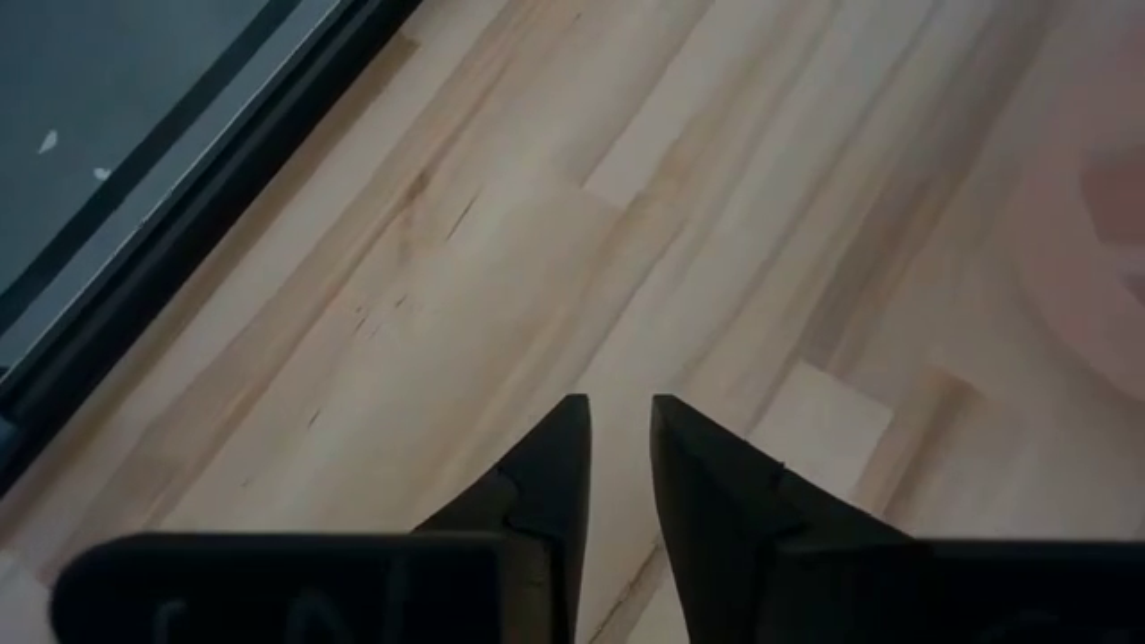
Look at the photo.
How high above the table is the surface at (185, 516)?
about 0 millimetres
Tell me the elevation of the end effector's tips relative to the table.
about 122 millimetres
